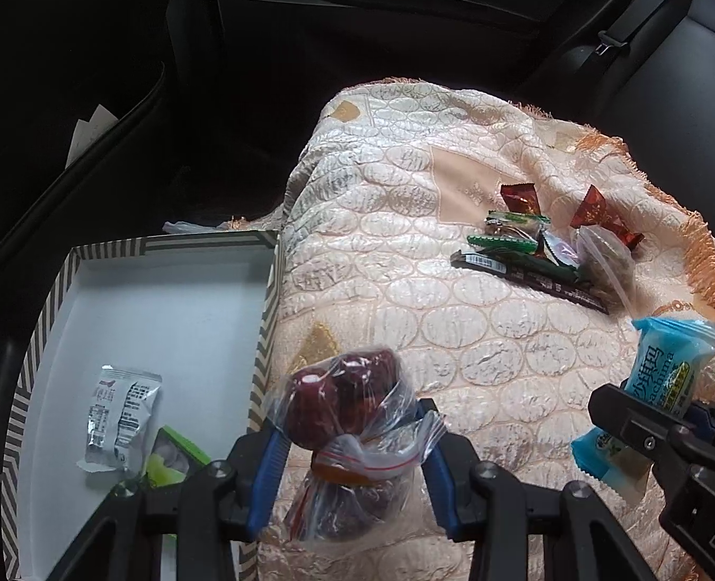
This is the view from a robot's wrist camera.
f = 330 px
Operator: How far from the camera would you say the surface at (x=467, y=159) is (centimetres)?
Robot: 32.5 centimeters
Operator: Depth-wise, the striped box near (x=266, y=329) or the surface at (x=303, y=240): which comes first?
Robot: The striped box near (x=266, y=329)
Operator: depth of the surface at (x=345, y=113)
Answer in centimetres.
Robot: 39.6 centimeters
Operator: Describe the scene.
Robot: Black grippers are working over a pale, quilted cover with an orange fringe, in what looks like a car's back seat. One holds a clear plastic bag with dark red items inside, and another holds a blue packet. More wrapped packets lie on the cover and in a white box with a striped rim on the left.
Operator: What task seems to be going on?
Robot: Small packaged items seem to be getting picked up and sorted into the open box.
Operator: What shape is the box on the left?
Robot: Rectangular, open-topped
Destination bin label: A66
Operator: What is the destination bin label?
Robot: A66
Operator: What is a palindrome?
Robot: It is a word or phrase that reads the same forwards and backwards, such as "level".
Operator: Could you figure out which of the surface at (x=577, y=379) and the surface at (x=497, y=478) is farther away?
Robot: The surface at (x=577, y=379)
